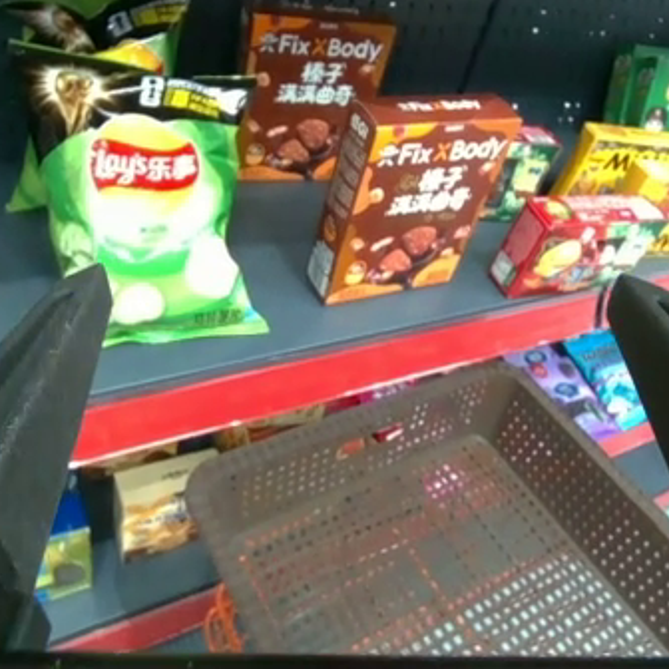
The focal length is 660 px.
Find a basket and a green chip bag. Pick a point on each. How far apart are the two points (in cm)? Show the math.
Basket: pixel (429, 526), depth ~ 60.2 cm
Green chip bag: pixel (132, 128), depth ~ 46.3 cm
Gap across the image ~ 40.4 cm
Depth gap = 60.2 - 46.3 = 13.9 cm
Total distance = sqrt(gap across the image**2 + depth gap**2) = sqrt(40.4**2 + 13.9**2) = 42.7 cm
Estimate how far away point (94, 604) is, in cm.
78.2
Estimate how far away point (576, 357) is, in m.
1.237
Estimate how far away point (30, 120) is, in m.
0.454
